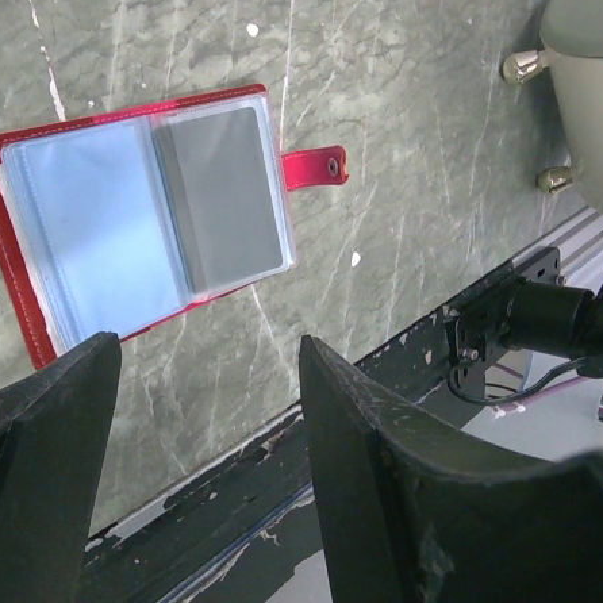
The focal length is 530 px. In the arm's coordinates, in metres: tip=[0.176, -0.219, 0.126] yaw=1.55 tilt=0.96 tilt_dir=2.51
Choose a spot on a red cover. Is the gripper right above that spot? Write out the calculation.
Red cover: pixel (319, 166)
Spot straight below the gripper: (83, 300)
Gap right in the image ≈ 0.136 m
Gap up in the image ≈ 0.062 m
Image right, in the arm's axes = (cos(yaw), sin(yaw)) = (cos(1.55), sin(1.55)) = (0.021, 1.000)
Image up, in the arm's axes = (-sin(yaw), cos(yaw)) = (-1.000, 0.021)
Move = gap right * image right + gap up * image up = 0.136 * (0.021, 1.000) + 0.062 * (-1.000, 0.021) = (-0.059, 0.137) m
New position = tip + move = (0.176, -0.219) + (-0.059, 0.137) = (0.117, -0.082) m
Length of the move = sqrt((-0.059)^2 + 0.137^2) = 0.149 m
Lined up (within 0.02 m)? 0.149 >= 0.02, so no
